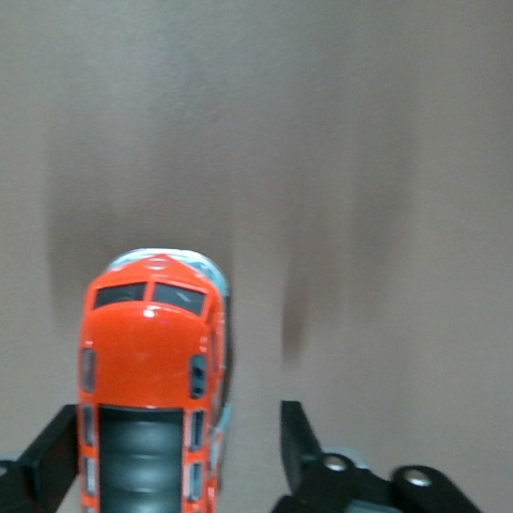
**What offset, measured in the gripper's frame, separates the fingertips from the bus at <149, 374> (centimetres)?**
Left by 0.9 centimeters / up by 3.0 centimeters / back by 3.2 centimeters.

